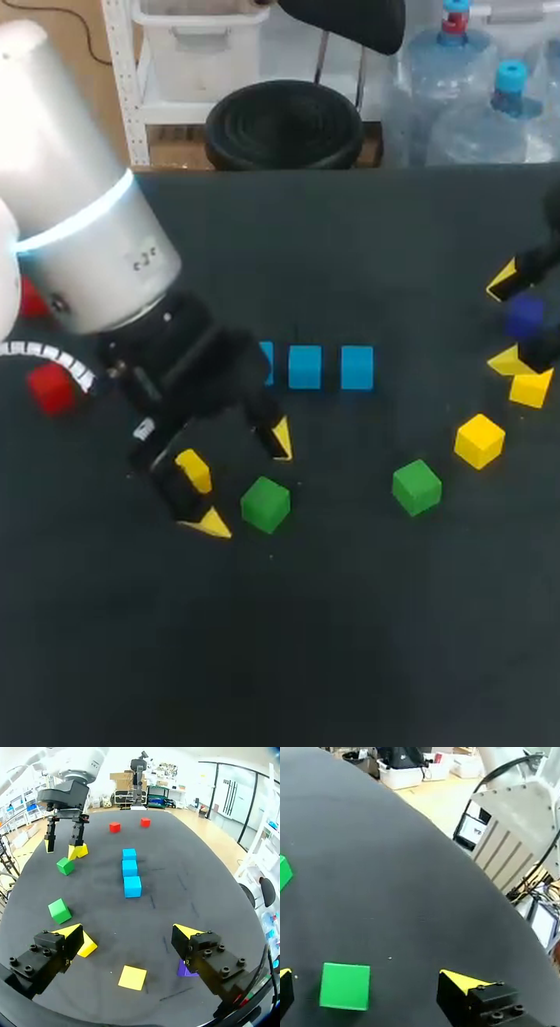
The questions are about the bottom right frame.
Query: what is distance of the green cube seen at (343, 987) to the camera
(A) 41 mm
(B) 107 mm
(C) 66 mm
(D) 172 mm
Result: B
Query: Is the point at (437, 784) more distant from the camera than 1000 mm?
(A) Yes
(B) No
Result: A
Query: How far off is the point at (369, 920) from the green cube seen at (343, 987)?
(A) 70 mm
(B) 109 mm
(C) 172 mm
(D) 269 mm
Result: A
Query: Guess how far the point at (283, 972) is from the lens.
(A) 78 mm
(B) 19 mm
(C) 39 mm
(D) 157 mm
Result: A
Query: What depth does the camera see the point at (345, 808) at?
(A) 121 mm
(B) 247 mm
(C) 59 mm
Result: B
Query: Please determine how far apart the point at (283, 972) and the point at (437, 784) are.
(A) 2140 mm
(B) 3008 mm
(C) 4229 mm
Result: A
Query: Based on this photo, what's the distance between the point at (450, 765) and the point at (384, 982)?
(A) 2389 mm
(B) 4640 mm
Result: A
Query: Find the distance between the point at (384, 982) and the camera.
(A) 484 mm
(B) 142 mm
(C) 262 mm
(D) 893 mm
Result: B
